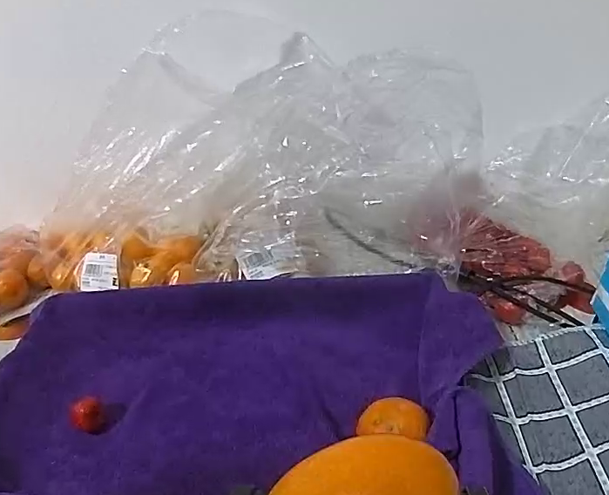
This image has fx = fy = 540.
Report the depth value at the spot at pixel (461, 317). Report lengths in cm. 35.6 centimeters.
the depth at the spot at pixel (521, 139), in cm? 49.0 centimeters, roughly.
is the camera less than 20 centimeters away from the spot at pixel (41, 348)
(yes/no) no
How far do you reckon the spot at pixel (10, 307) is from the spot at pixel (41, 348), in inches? Just about 5.8 inches.
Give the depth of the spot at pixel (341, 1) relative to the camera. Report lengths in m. I'd estimate 0.460 meters.
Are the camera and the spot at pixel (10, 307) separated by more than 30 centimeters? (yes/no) yes
